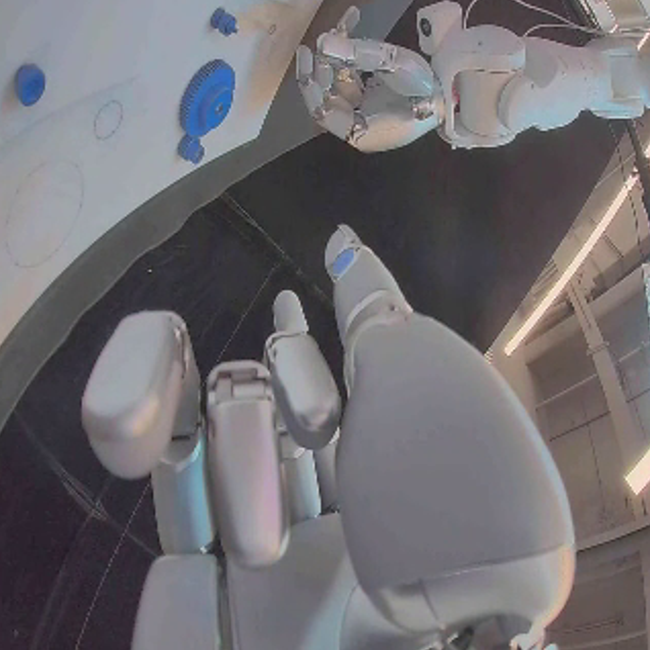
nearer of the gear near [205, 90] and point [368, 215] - The gear near [205, 90]
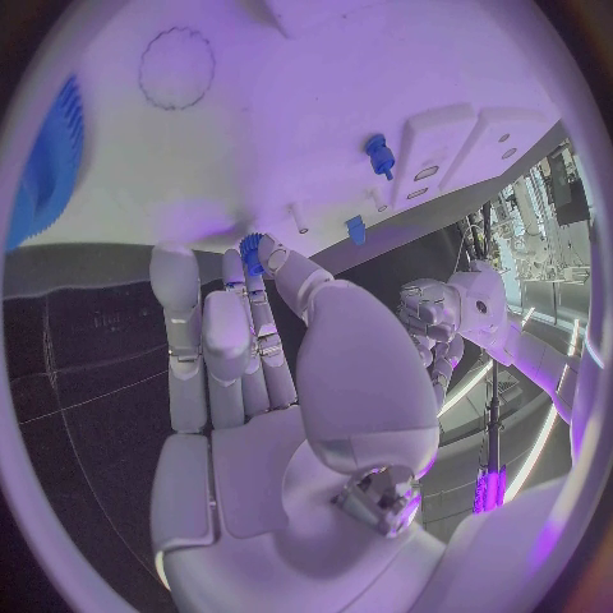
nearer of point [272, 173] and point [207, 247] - Point [272, 173]
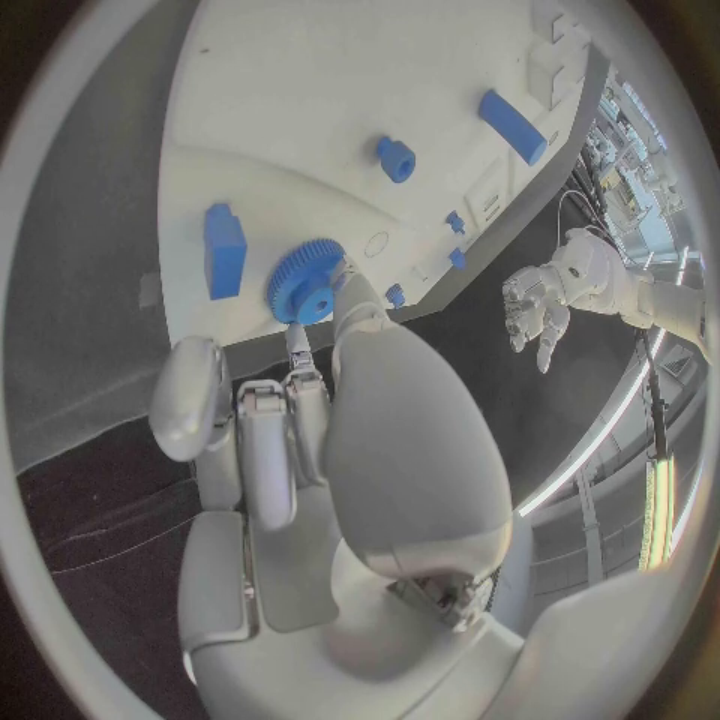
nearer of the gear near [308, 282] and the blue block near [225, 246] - The blue block
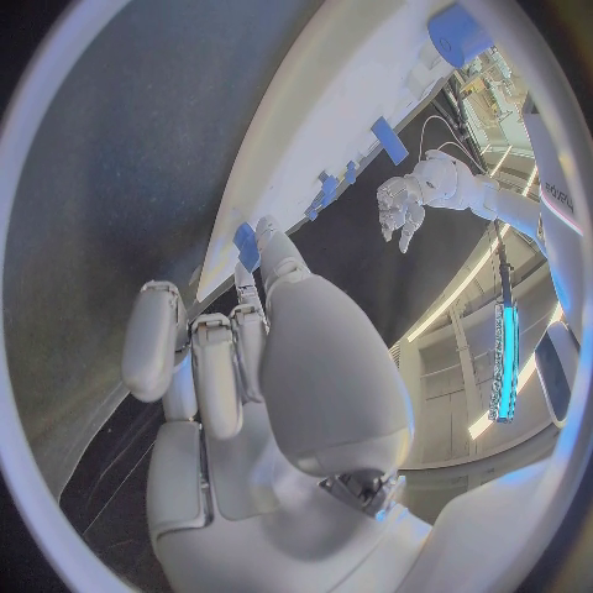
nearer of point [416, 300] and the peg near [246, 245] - The peg near [246, 245]
